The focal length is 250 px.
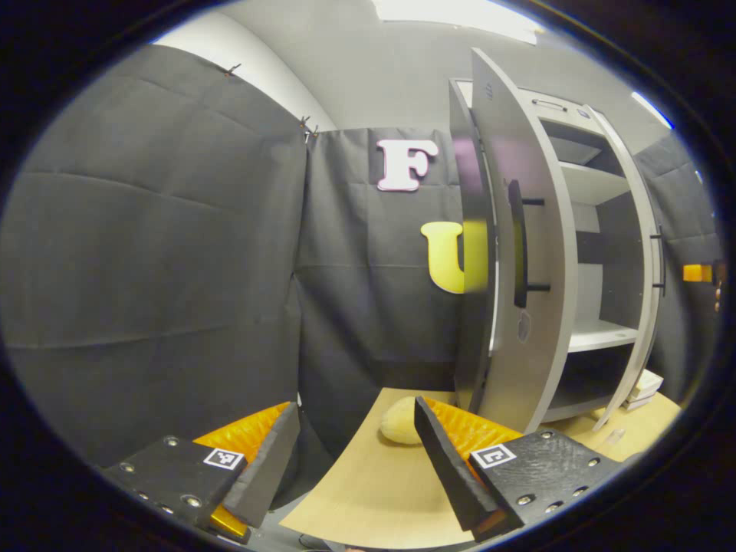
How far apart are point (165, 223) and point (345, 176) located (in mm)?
779

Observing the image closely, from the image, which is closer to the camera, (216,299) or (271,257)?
(216,299)

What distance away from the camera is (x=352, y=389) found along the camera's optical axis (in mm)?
921

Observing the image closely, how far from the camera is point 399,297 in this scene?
89.1 cm

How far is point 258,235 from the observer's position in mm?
772

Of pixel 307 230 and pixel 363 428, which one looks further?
pixel 307 230

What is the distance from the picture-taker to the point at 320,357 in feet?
3.022

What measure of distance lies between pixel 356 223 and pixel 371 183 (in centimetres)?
21.9

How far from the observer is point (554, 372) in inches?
6.49

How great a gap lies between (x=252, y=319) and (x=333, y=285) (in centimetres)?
34.2

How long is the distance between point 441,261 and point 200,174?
86.0 cm

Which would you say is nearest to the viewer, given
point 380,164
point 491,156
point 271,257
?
point 491,156

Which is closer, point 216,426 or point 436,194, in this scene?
point 216,426

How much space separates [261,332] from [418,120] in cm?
291.2

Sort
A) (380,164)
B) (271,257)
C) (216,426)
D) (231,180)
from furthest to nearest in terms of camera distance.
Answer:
(380,164) → (271,257) → (231,180) → (216,426)

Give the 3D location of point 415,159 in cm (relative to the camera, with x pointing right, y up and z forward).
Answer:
(21.6, 58.4, 95.4)

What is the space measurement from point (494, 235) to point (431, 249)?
450mm

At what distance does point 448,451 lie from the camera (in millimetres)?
75

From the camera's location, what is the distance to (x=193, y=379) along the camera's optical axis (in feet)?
1.570

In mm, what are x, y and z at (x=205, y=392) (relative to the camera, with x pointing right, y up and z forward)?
(-452, -372, 499)

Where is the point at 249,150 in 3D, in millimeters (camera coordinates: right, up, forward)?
(-429, 528, 714)

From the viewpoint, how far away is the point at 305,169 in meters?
1.077

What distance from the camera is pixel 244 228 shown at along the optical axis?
71.2cm
